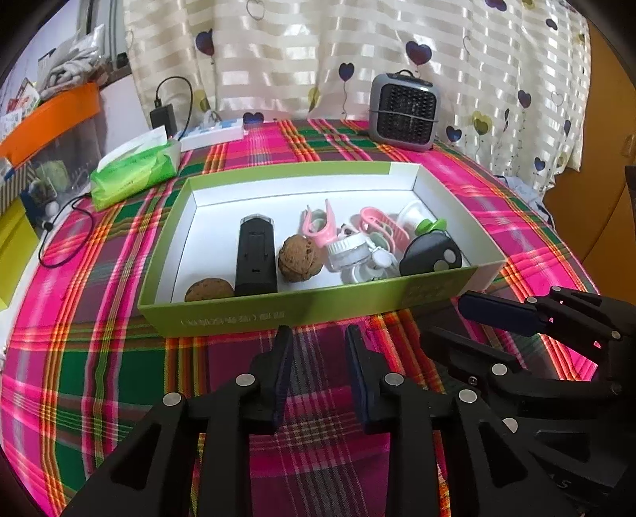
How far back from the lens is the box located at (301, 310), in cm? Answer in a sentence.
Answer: The range from the camera to the box located at (301, 310) is 12.7 cm.
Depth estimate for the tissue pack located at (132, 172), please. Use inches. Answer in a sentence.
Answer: From where the picture was taken, the tissue pack located at (132, 172) is about 9.2 in away.
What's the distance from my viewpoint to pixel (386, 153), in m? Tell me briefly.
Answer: Pixel (386, 153) lies at roughly 0.345 m from the camera.
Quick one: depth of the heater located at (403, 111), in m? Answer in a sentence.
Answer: In this image, the depth of the heater located at (403, 111) is roughly 0.317 m.
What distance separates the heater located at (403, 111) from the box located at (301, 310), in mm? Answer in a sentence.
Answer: Going straight from the heater located at (403, 111) to the box located at (301, 310) covers 367 mm.
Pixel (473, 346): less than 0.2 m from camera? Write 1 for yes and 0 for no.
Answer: 1
